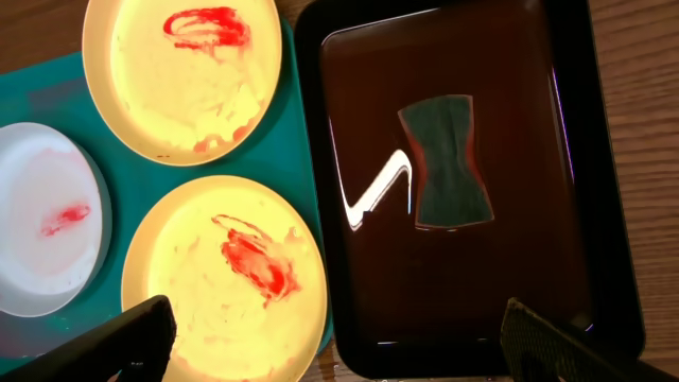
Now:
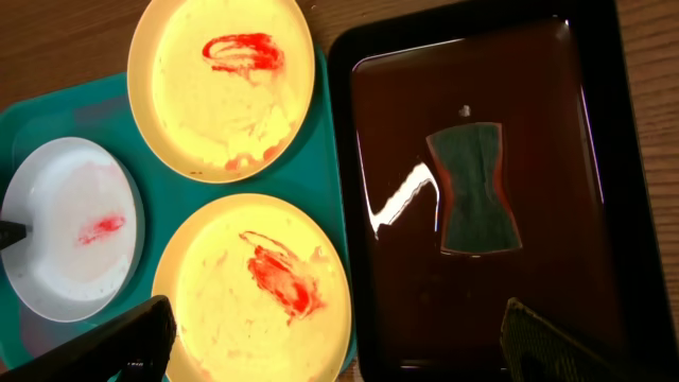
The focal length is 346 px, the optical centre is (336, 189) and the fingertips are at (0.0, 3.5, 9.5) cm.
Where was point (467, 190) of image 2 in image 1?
[440, 163]
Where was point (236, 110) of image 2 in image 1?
[202, 90]
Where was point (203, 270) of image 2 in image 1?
[175, 256]
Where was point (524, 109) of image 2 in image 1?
[495, 81]
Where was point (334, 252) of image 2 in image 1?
[308, 232]
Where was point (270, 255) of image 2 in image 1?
[243, 238]
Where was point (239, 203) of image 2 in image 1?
[209, 186]
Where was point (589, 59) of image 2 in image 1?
[558, 30]
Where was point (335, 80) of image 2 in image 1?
[304, 54]
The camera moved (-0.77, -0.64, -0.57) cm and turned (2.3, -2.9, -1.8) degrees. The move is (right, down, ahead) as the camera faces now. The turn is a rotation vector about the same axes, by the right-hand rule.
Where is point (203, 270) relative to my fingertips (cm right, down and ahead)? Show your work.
In image 1: (175, 256)
Lens distortion: small
With the camera's turn undone = (175, 256) rotated by (-2.3, 2.9, 1.8) degrees = (192, 264)
Parallax in x = 192 - 203 = -11 px
Pixels from centre = 192 - 336 = -144 px
Depth = (focal length * move right - pixels from centre * move ahead) / parallax = (346 * (-0.77) - (-144) * (-0.57)) / (-11) = (-266.42 - 82.08) / (-11) = -348.5 / (-11) = 31.7 cm
Right of the camera ~ -12.3 cm
Down from the camera ~ 7.4 cm
From the fingertips = (right, down, depth) - fingertips = (-12.3, 7.4, 31.7) - (0.0, 3.5, 9.5) = (-12.3, 3.9, 22.2) cm
Between the fingers? no
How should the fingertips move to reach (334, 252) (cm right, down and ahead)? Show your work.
In image 1: (308, 232)
Lens distortion: small
With the camera's turn undone = (308, 232) rotated by (-2.3, 2.9, 1.8) degrees = (324, 245)
Parallax in x = 324 - 334 = -10 px
Pixels from centre = 324 - 336 = -12 px
Depth = (focal length * move right - pixels from centre * move ahead) / parallax = (346 * (-0.77) - (-12) * (-0.57)) / (-10) = (-266.42 - 6.84) / (-10) = -273.26 / (-10) = 27.3 cm
Right of the camera = (x - centre x) * depth / focal length = (334 - 336) * 27.3 / 346 = -0.2 cm
Down from the camera = (y - centre y) * depth / focal length = (252 - 189) * 27.3 / 346 = 5.0 cm
From the fingertips = (right, down, depth) - fingertips = (-0.2, 5.0, 27.3) - (0.0, 3.5, 9.5) = (-0.2, 1.5, 17.8) cm
Between the fingers? no
